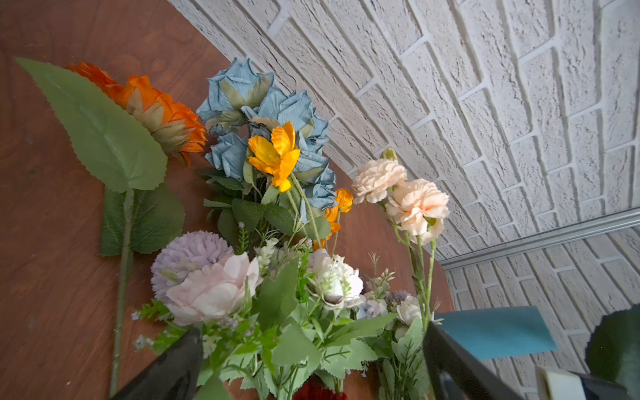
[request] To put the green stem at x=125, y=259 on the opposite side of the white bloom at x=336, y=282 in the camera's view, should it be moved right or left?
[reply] Right.
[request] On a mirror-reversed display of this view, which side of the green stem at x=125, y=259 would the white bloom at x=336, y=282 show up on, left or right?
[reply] Left.
